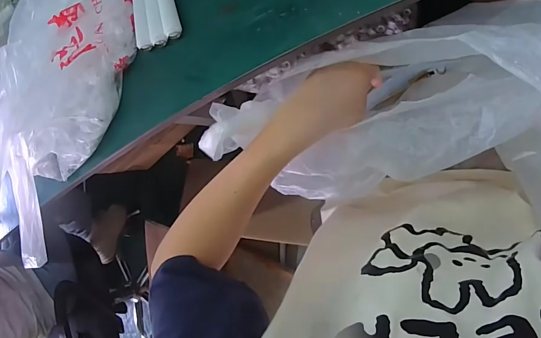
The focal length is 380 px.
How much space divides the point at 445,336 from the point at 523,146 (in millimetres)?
209

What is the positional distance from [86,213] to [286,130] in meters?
1.151

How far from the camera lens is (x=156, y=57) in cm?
40.2

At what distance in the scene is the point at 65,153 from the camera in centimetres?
42.5

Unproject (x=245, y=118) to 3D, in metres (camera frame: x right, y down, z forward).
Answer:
(-0.023, -0.046, 0.341)

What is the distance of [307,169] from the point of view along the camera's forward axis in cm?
37.5

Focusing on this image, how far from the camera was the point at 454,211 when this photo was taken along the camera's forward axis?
39.6 centimetres

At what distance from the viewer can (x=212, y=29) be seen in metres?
0.366

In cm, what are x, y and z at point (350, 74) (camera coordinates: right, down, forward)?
(7.5, -9.0, 34.4)

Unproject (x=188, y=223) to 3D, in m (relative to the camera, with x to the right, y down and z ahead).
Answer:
(-0.074, 0.048, 0.330)

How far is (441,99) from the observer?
286mm

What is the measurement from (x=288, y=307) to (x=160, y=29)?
0.306m

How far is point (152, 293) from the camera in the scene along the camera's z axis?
309mm

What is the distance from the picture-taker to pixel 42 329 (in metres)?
0.796

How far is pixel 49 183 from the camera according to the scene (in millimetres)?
485
